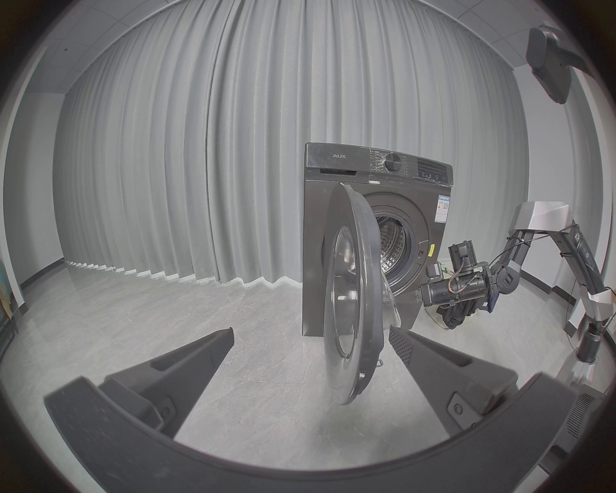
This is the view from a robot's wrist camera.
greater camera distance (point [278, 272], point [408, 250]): point [278, 272]
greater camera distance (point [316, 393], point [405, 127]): point [405, 127]
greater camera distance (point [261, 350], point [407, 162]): point [261, 350]
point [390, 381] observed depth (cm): 52.6
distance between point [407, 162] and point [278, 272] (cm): 106.6
